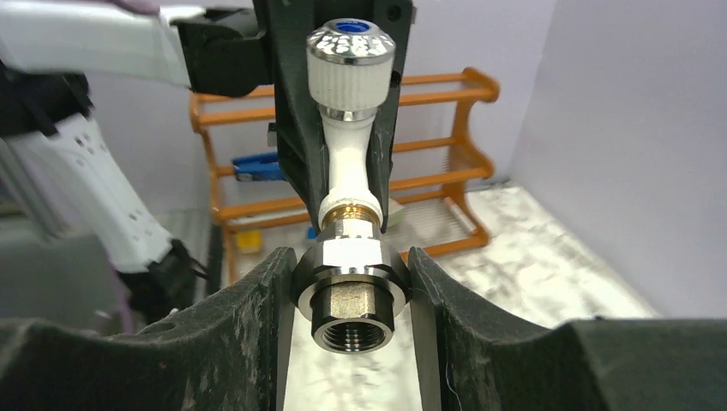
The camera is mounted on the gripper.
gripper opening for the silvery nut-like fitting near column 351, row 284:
4.0 centimetres
